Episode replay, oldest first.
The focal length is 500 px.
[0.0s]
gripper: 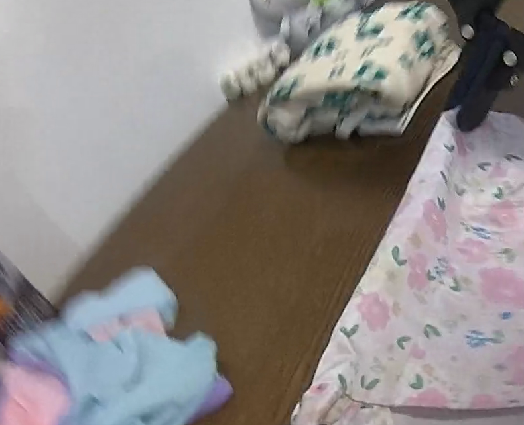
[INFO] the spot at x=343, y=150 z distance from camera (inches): 15.8
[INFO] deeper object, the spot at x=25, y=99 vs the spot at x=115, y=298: spot at x=25, y=99
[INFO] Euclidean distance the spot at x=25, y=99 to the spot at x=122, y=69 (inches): 4.8
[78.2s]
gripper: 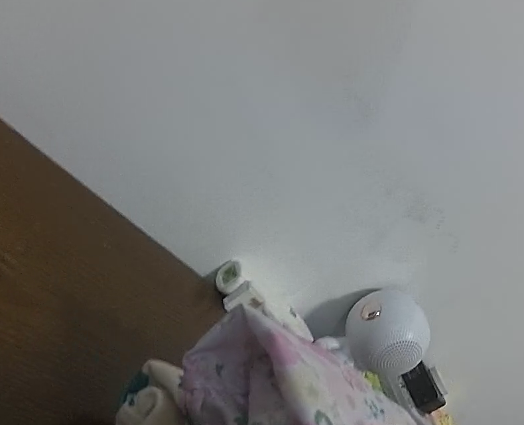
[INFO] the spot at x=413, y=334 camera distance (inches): 15.6
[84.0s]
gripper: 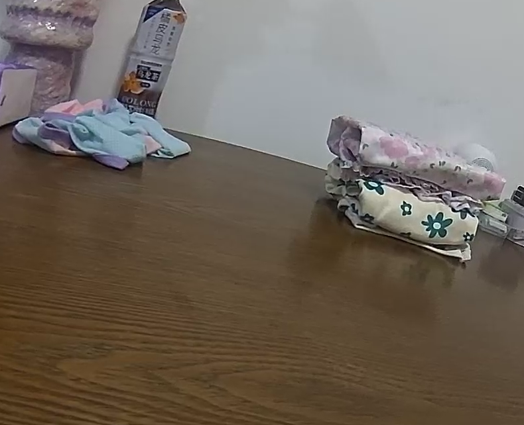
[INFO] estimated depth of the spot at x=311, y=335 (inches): 10.5
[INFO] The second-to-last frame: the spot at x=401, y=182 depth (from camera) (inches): 14.9
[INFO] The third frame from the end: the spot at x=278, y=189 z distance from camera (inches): 15.9
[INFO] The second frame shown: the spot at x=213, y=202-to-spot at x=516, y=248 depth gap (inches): 3.8
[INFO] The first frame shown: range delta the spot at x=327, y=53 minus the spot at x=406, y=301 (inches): 7.7
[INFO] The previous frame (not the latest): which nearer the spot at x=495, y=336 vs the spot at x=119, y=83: spot at x=119, y=83
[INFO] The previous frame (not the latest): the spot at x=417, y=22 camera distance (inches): 11.8
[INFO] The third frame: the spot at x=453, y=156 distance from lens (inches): 20.4
